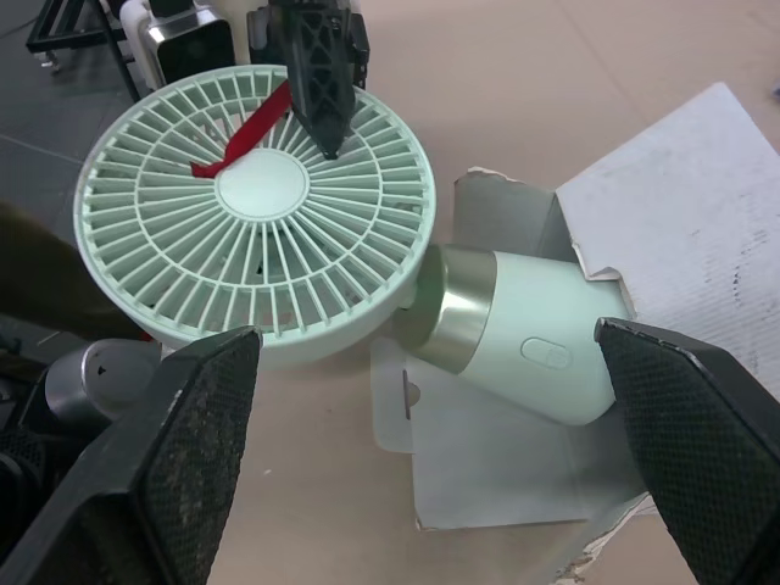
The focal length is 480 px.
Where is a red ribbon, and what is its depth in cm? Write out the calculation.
Pixel: (277, 102)
Endpoints: (196, 177), (291, 95)
Span in pixels = √((291 - 196)² + (177 - 95)²) = 125 px
True span ≈ 5.5 cm
Depth = focal length · true span / span in pixels = 480 · 5.5 / 125 = 21.1 cm
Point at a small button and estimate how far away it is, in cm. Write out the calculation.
Pixel: (553, 356)
Endpoints: (521, 345), (570, 362)
Span in pixels = √((570 - 521)² + (362 - 345)²) = 52 px
True span ≈ 1.9 cm
Depth = focal length · true span / span in pixels = 480 · 1.9 / 52 = 17.5 cm
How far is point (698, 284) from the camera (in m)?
0.143
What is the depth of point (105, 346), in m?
0.404
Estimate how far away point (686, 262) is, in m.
0.149
